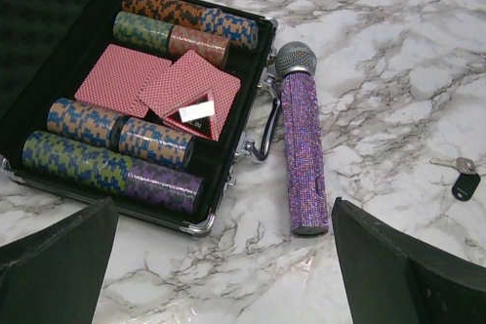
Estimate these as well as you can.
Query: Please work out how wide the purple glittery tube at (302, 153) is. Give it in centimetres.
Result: 4.0cm.
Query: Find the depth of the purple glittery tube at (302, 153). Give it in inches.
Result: 15.5in.
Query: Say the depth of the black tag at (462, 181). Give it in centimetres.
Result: 43.5cm.
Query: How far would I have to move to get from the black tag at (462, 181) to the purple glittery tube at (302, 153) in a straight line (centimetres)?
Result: 19.8cm.
